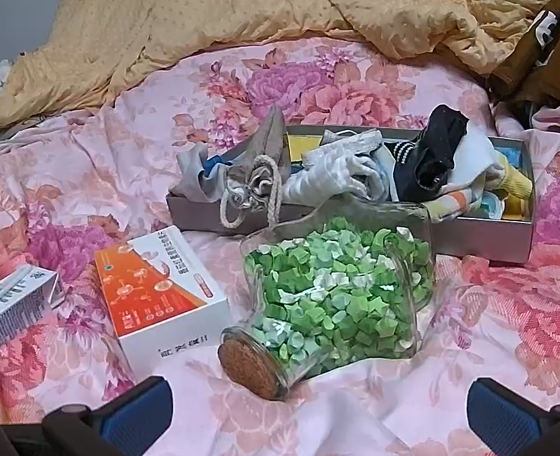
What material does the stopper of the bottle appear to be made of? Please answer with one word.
Cork

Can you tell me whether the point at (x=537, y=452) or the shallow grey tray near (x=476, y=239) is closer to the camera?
the point at (x=537, y=452)

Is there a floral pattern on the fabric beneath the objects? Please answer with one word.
Yes

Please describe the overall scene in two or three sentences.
Several items rest on pink fabric with a floral pattern, including a corked bottle lying on its side, an orange and white box, and an open grey box holding cloth items and a bundle of white cord. Part of another small box is visible at the left edge, and yellowish ruffled fabric lies across the back. Two dark gripper fingers with blue pads appear at the bottom of the view.

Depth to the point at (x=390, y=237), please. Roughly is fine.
33 centimeters

